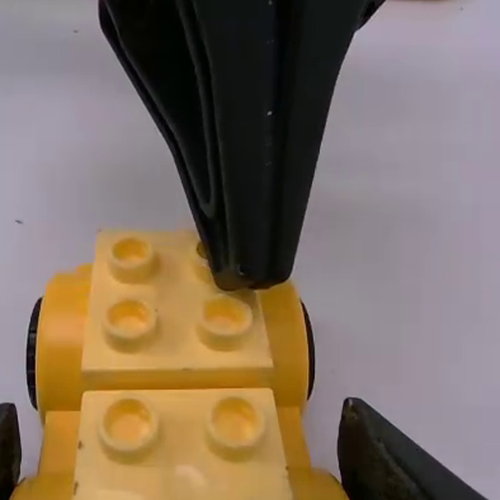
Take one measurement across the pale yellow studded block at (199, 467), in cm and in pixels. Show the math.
Physical size ≈ 3.0 cm
Edge pixels: (75, 467), (286, 467)
Size in the image = 286 − 75 = 211 px
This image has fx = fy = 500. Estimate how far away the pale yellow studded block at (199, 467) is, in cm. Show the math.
Distance from the camera = focal length × physical size / size in the image = 500 × 3.0 / 211 = 7.1 cm
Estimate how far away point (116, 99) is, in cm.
23.1
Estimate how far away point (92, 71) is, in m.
0.251
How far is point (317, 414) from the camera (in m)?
0.120
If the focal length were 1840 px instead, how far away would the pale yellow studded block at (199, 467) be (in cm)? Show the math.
Distance from the camera = focal length × physical size / size in the image = 1840 × 3.0 / 211 = 26.2 cm
